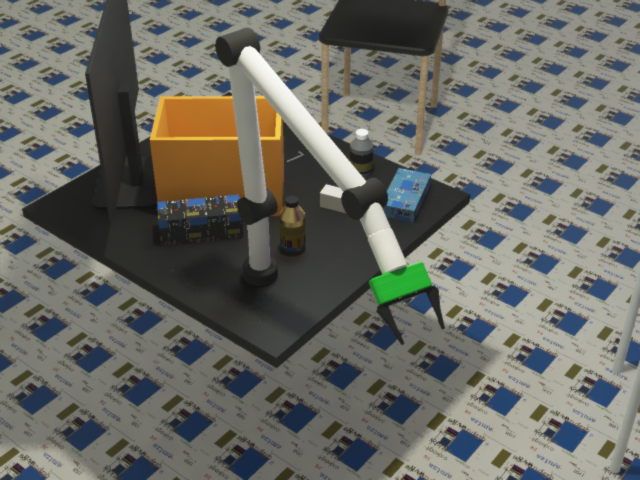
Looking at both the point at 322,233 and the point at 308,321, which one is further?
the point at 322,233

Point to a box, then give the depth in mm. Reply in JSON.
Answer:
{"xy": [406, 194], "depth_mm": 2377}

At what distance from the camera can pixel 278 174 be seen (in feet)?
7.523

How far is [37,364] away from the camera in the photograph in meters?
2.917

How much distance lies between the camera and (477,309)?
310.9cm

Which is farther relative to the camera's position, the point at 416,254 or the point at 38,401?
the point at 416,254

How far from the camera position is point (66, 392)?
2827 mm

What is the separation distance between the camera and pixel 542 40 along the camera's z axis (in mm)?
4600

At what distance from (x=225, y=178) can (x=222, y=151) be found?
0.076 metres

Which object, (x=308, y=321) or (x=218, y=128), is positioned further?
(x=218, y=128)

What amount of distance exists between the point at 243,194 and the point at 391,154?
158.3 cm

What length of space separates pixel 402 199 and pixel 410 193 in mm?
33

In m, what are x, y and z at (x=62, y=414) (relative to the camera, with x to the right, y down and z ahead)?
(-0.733, 0.497, 2.761)

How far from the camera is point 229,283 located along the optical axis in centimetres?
217.0

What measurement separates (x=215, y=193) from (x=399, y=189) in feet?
1.484

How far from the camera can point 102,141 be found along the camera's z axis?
2.074 meters

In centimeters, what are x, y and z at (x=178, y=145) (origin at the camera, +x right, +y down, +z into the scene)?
(-32.7, -21.9, 224.1)

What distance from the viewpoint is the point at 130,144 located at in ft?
7.792

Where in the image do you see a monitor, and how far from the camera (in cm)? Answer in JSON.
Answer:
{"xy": [117, 116], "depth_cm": 227.9}
